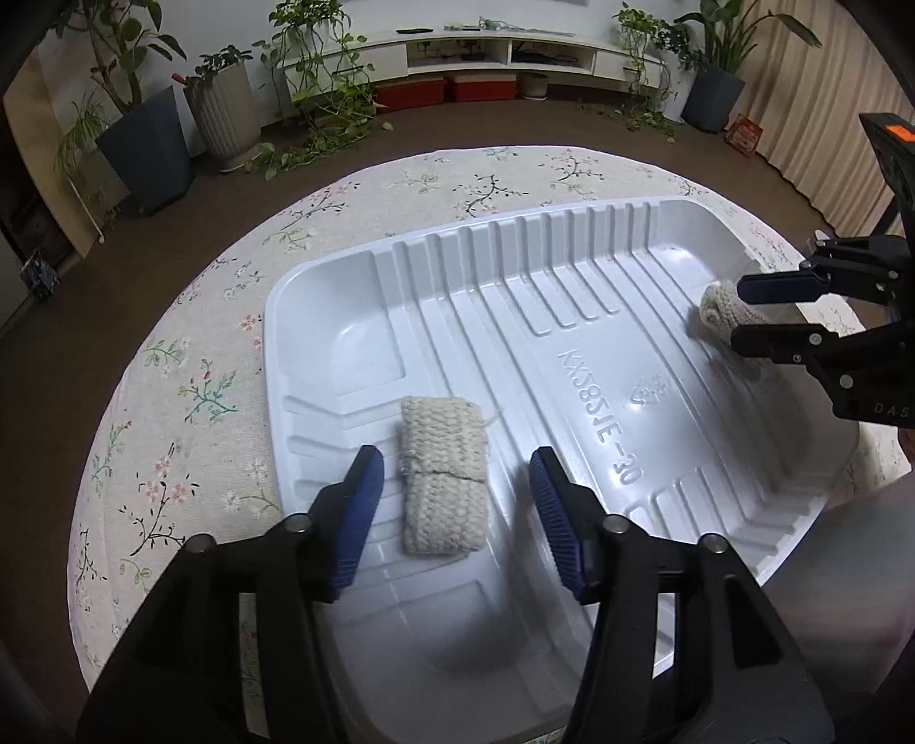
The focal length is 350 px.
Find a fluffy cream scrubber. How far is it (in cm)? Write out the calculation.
Position in the image: (443, 430)
Opposite edges: (405, 475), (486, 473)
Size in pixels = sqrt((486 - 405)**2 + (475 - 473)**2) = 81 px
Actual size ~ 2.8 cm
Depth = focal length * actual size / size in pixels = 350 * 2.8 / 81 = 12.1 cm
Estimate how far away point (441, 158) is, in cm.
25.6
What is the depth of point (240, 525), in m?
0.121
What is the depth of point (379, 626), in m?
0.103
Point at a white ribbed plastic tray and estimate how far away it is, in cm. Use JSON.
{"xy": [560, 319], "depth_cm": 17.3}
